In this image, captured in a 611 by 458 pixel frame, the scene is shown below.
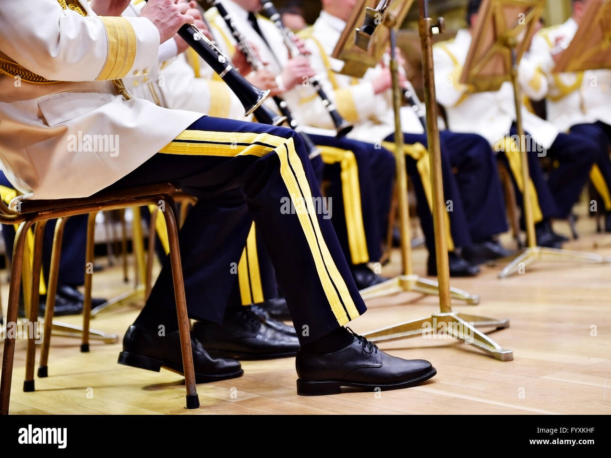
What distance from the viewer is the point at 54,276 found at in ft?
5.90

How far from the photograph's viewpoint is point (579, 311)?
214cm

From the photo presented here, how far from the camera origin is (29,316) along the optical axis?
5.62ft

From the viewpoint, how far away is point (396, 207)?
4.37 metres

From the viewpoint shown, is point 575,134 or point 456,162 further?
point 575,134

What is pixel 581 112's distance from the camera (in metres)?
4.39

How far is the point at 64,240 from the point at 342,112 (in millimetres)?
1334

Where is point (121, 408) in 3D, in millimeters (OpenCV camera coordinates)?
(-380, 372, 1455)

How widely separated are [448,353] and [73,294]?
72.6 inches

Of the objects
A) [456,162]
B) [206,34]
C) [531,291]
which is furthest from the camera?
[456,162]

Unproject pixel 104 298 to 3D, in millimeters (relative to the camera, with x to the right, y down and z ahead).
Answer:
(-981, 337, 3433)

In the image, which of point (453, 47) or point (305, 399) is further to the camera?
point (453, 47)

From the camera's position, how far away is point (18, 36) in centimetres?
124

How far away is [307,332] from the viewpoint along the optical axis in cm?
142

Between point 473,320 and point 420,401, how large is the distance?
68cm

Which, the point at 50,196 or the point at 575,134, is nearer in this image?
the point at 50,196

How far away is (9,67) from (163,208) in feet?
1.28

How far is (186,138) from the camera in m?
1.40

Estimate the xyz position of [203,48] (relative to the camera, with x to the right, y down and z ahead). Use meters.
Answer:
(-0.23, -0.41, 1.59)

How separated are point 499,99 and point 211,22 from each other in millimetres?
1873

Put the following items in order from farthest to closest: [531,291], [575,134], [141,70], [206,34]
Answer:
[575,134] → [531,291] → [206,34] → [141,70]

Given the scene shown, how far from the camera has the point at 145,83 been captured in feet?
6.23

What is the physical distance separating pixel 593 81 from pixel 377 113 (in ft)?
5.78
